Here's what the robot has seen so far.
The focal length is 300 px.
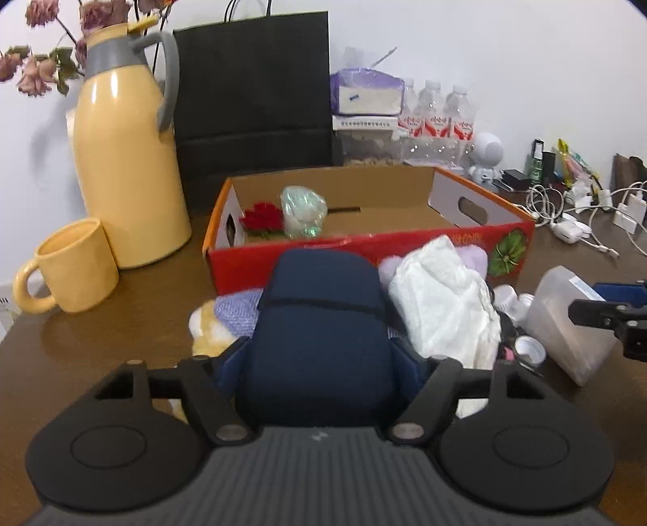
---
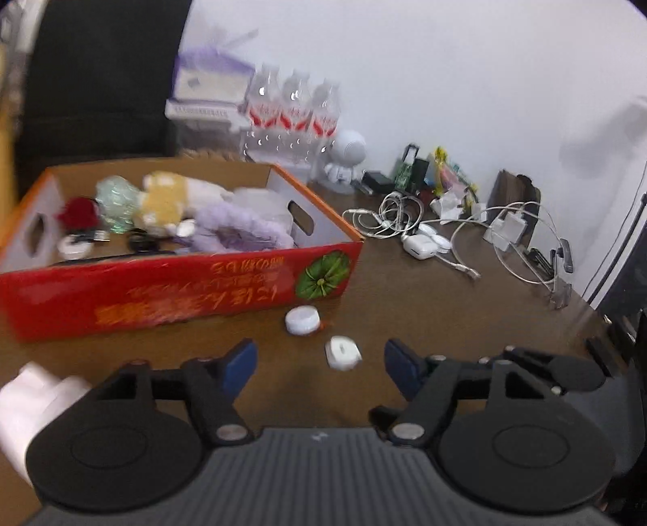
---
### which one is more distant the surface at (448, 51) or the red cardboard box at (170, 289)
The surface at (448, 51)

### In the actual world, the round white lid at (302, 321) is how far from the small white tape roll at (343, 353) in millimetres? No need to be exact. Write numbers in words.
Forty-four millimetres

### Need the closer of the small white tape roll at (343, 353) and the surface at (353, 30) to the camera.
The small white tape roll at (343, 353)

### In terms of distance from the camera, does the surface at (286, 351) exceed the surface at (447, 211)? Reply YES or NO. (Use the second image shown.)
NO

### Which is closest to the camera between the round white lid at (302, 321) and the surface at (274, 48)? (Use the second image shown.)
The round white lid at (302, 321)

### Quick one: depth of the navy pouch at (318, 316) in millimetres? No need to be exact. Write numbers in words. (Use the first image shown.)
One hundred forty-four millimetres

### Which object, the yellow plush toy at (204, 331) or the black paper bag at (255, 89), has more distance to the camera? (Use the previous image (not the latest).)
The black paper bag

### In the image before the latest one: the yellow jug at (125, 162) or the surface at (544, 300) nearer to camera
The surface at (544, 300)

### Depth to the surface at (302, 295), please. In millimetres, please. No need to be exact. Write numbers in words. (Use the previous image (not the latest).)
One hundred fifty-seven millimetres

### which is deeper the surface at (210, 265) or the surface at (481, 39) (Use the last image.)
The surface at (481, 39)

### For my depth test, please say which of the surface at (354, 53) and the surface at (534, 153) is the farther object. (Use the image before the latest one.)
The surface at (534, 153)

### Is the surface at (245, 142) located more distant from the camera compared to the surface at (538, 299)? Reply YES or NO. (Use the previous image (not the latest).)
YES

